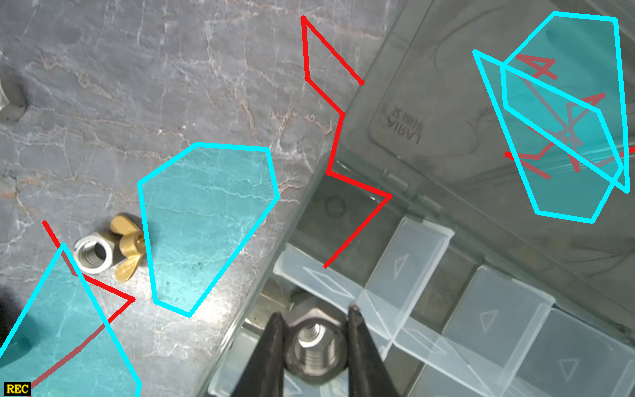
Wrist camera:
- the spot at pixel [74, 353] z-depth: 170 millimetres.
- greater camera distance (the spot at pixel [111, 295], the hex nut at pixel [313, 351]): The spot at pixel [111, 295].
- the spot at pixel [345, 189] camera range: 180 millimetres.
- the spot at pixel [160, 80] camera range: 160 millimetres.
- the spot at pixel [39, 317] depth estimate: 165 millimetres.
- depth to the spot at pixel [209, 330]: 180 millimetres.
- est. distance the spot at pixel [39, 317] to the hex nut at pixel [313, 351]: 204 millimetres.
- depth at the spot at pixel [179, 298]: 175 millimetres.
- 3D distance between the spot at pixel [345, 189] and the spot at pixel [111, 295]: 178 millimetres.
